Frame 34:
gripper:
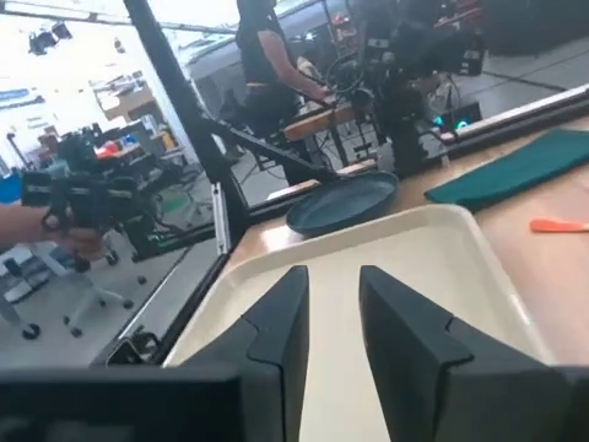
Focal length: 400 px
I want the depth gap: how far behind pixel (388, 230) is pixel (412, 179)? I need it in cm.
16.3cm
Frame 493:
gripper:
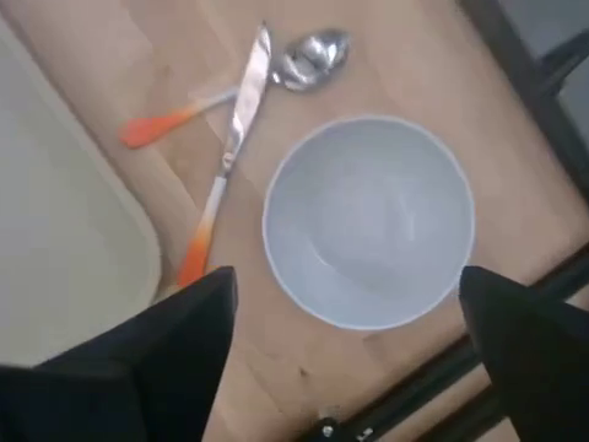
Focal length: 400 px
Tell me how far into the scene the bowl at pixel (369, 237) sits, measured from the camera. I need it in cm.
33.2cm
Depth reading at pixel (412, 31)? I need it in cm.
34.3cm
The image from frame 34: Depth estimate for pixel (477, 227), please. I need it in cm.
43.1cm
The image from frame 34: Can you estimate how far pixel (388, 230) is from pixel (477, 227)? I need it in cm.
13.1cm
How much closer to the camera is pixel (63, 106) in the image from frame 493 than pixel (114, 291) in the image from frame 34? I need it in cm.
327.5cm
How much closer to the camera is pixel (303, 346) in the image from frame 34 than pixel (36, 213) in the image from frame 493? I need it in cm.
25.0cm
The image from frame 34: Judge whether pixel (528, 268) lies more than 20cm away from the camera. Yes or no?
Yes
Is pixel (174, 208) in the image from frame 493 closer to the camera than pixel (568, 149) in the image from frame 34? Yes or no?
Yes
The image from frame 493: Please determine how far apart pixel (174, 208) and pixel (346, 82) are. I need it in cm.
18.3cm
